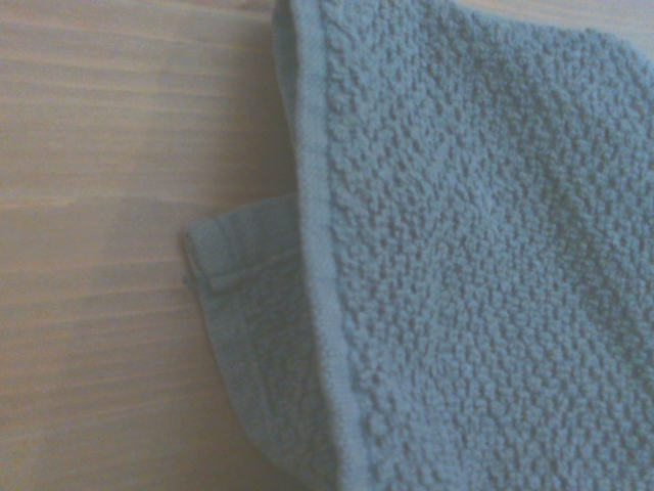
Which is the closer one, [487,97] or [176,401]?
[176,401]

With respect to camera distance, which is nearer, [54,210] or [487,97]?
[54,210]

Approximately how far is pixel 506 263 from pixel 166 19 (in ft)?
0.333

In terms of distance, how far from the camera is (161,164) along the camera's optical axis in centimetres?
14.1

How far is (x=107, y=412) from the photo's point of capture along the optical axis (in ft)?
0.417

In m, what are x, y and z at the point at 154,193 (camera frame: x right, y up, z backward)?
(-0.038, 0.013, -0.139)

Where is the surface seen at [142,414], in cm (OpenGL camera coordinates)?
(-3.8, -3.4, -13.0)

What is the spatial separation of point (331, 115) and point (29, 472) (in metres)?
0.095

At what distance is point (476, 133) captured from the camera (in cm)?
16.2

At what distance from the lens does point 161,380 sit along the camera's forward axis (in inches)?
5.23

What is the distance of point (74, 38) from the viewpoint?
5.37 inches

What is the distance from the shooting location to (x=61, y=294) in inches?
4.99

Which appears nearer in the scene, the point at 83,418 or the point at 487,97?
the point at 83,418

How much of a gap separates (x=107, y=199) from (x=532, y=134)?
0.361 ft

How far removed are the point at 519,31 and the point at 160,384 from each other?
134 millimetres

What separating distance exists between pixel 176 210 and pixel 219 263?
16 mm

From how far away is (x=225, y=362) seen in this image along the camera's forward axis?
138mm

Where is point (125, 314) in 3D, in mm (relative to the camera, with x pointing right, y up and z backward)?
(-42, -13, -132)

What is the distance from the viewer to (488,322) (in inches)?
5.87

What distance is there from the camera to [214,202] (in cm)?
14.5

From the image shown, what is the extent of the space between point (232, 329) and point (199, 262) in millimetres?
17
